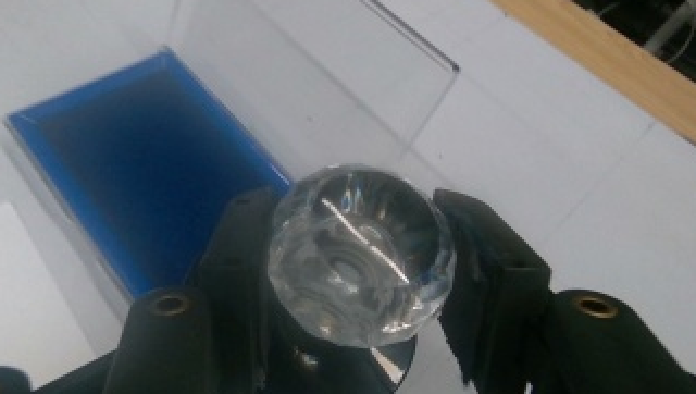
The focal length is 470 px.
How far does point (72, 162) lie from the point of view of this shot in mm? 199
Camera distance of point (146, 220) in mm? 191
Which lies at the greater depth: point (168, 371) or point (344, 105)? point (344, 105)
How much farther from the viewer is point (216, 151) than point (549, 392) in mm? 146
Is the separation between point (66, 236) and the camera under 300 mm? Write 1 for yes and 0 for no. 1
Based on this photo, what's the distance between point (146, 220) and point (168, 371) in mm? 149
